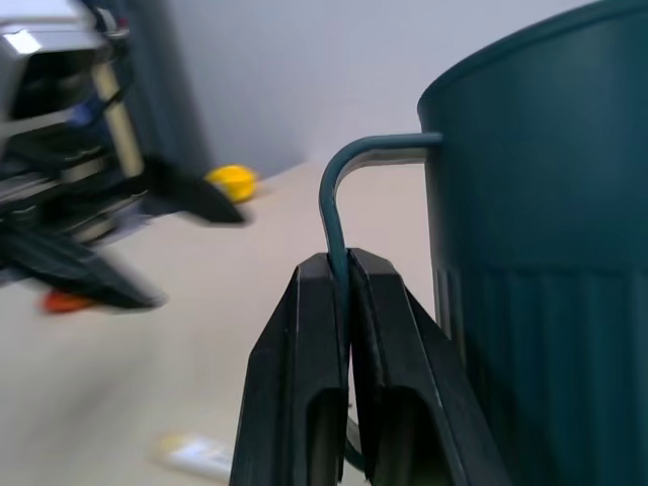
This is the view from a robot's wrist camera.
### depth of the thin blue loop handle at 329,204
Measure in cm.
about 8.7 cm

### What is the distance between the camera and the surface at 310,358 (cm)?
about 6.0 cm

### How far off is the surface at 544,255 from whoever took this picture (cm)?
about 7.5 cm

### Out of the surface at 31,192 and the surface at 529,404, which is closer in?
the surface at 529,404

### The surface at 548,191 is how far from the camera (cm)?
about 7.5 cm

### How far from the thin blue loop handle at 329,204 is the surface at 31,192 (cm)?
about 15.0 cm

